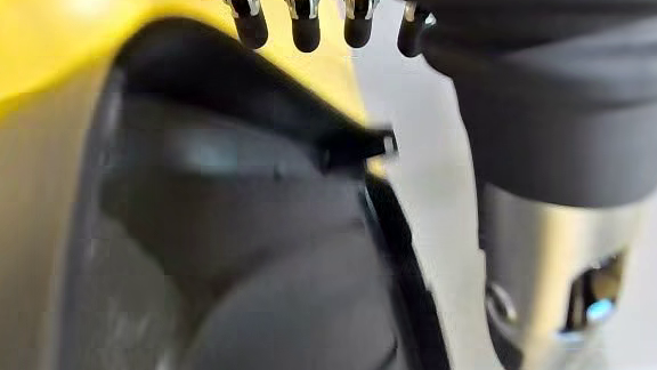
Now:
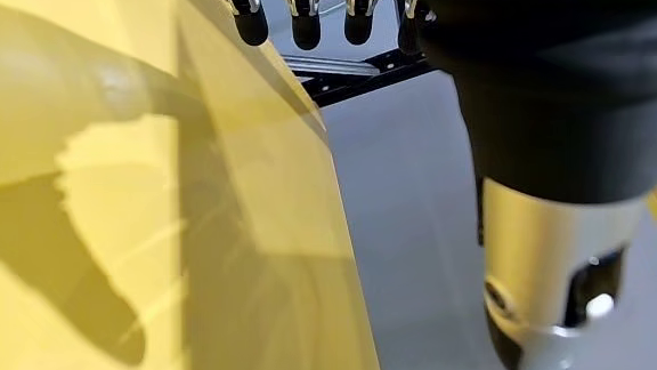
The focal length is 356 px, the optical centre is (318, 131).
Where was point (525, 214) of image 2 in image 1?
on the gripper
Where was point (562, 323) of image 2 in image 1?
on the gripper
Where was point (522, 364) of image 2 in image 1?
on the gripper
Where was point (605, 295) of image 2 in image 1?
on the gripper
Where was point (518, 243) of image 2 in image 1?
on the gripper
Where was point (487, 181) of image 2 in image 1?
on the gripper
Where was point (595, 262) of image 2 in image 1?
on the gripper
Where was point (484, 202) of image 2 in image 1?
on the gripper
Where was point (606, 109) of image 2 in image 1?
on the gripper
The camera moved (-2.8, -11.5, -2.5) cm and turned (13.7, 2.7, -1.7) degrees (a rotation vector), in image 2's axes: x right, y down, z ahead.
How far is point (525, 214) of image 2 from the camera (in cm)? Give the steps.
Match in image 1: it moves with the camera, so can't triangulate
Estimated depth ≈ 6.2 cm
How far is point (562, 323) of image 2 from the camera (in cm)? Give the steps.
Match in image 1: it moves with the camera, so can't triangulate
Estimated depth ≈ 6.8 cm
